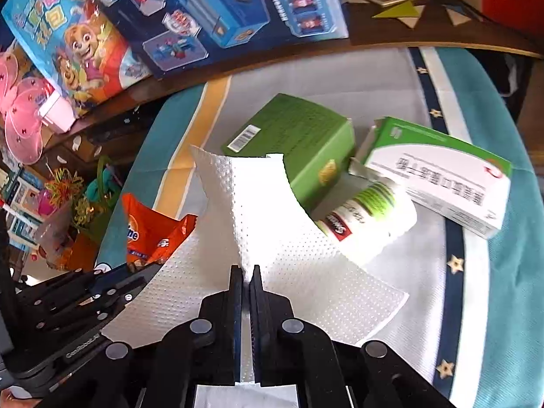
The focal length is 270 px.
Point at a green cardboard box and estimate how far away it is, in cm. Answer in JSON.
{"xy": [314, 139], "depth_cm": 22.8}
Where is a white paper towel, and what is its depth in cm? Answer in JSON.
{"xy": [253, 220], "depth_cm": 13.3}
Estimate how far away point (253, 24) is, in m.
0.37
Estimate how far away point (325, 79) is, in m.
0.35
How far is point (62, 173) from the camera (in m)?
0.94
